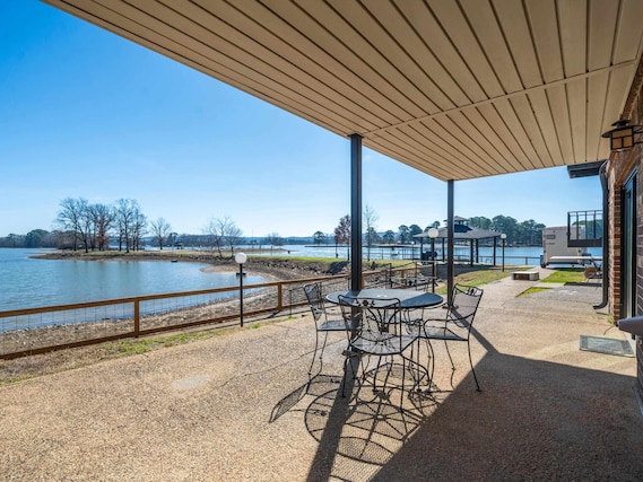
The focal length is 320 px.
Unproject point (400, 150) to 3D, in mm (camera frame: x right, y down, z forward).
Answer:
(1055, -1211, 4374)

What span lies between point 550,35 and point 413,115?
4.39 feet

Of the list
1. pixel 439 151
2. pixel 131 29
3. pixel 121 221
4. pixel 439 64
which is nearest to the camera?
pixel 131 29

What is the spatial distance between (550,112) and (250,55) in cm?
284

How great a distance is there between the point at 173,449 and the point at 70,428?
81 cm

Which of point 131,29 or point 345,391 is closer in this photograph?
point 131,29

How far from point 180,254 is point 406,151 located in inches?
2045

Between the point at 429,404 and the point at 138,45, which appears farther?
the point at 429,404

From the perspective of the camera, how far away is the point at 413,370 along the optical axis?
3051 mm

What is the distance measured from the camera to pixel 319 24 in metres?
1.85

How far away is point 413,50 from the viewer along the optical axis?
212 cm

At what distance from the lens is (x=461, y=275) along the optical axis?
13037 millimetres

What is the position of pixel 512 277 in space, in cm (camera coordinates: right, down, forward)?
(610, 116, 1052)

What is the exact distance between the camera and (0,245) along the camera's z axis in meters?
58.7

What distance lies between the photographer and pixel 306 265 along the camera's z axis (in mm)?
29478

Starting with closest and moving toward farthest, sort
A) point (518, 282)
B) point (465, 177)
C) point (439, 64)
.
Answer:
point (439, 64) → point (465, 177) → point (518, 282)

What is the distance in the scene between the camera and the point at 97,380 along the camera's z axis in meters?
2.85

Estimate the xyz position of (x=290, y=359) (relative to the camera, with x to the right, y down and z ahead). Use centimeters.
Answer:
(-33, 126, 344)

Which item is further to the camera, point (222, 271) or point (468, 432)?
point (222, 271)

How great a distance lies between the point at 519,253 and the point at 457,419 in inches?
1982

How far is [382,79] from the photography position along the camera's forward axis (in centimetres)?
251

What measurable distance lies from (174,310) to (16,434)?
10307mm

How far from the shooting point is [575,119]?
131 inches
